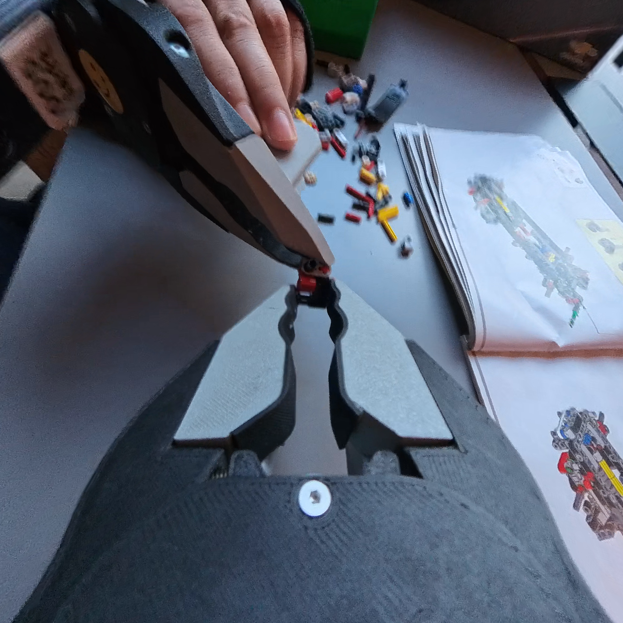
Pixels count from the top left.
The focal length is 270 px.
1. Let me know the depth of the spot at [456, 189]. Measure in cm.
Depth: 26.9 centimetres.
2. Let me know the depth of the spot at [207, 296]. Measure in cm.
Depth: 20.2 centimetres.
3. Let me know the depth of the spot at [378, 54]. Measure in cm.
Depth: 37.5 centimetres.
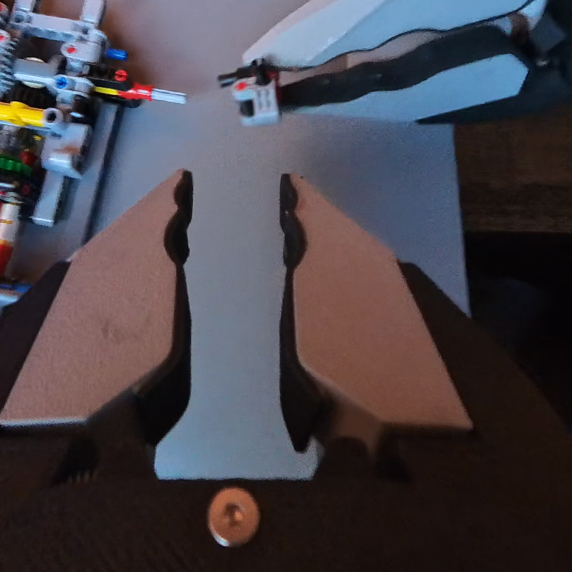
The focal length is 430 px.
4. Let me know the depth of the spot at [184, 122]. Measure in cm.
Depth: 19.5 centimetres.
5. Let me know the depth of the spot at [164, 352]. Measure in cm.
Depth: 7.5 centimetres.
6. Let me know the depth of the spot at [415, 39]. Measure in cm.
Depth: 16.5 centimetres.
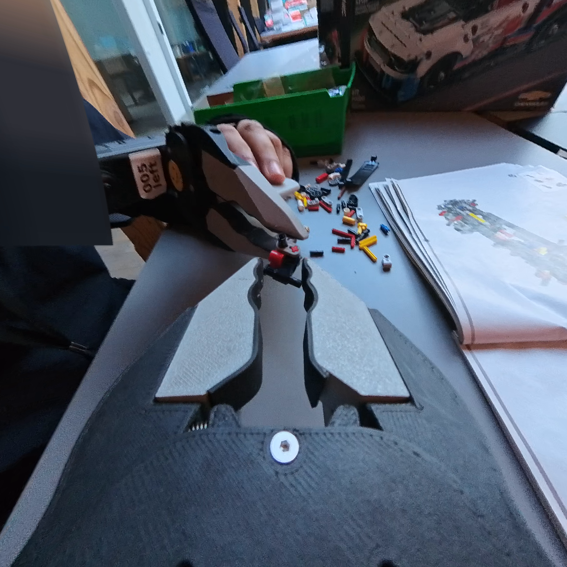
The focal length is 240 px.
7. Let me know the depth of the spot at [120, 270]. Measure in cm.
Depth: 142.8 centimetres.
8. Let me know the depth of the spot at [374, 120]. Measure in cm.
Depth: 53.7 centimetres.
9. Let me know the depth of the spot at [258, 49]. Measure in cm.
Depth: 245.8 centimetres.
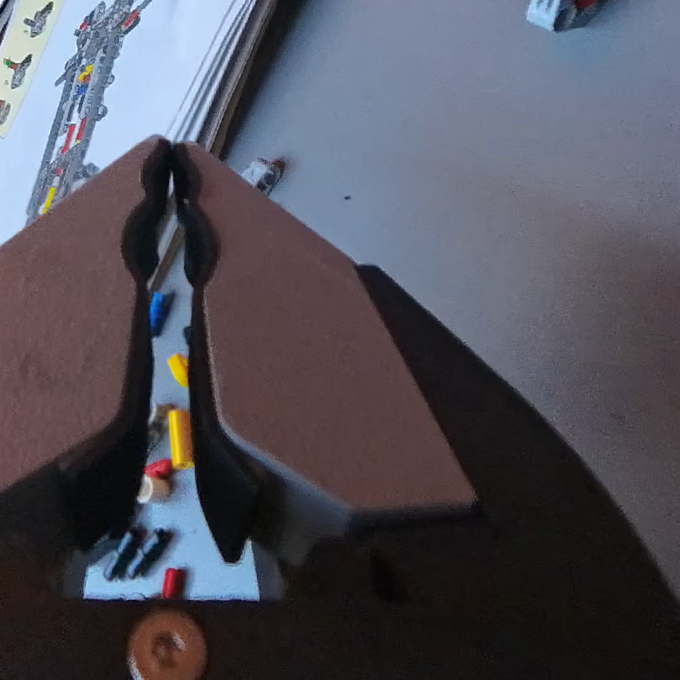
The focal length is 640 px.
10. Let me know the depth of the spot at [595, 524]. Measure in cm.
Depth: 7.6 centimetres.
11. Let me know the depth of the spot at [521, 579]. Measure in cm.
Depth: 7.0 centimetres.
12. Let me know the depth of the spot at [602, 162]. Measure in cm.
Depth: 16.3 centimetres.
